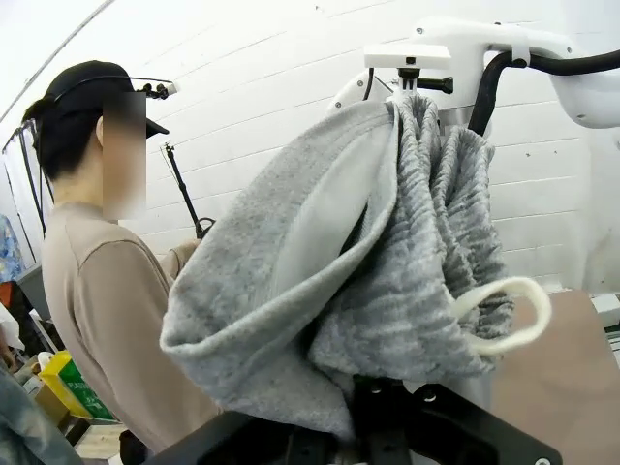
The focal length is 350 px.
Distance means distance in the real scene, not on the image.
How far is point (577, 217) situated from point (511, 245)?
424 mm

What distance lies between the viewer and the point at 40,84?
219.8cm

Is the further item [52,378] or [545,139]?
[52,378]

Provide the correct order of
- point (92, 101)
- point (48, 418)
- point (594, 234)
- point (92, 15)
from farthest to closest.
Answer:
point (92, 15), point (594, 234), point (48, 418), point (92, 101)

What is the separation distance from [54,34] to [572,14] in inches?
137.54

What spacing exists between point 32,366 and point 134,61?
2.41m

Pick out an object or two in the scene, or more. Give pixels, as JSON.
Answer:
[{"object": "bunched waistband", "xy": [387, 263]}]

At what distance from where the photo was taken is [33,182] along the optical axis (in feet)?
8.93

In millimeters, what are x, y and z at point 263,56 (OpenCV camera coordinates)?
(-242, -960, 1691)

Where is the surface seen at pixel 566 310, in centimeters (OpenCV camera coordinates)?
(63.5, 18.2, 68.3)

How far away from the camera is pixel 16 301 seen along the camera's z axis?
7.743 feet

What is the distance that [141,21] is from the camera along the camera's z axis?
5.714 feet

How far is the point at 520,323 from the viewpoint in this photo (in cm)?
70.6

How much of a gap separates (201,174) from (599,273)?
2.52 m

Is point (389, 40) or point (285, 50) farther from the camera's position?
point (285, 50)

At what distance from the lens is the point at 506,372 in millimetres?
612

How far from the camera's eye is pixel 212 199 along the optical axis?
216.1cm

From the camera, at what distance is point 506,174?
156.4 centimetres
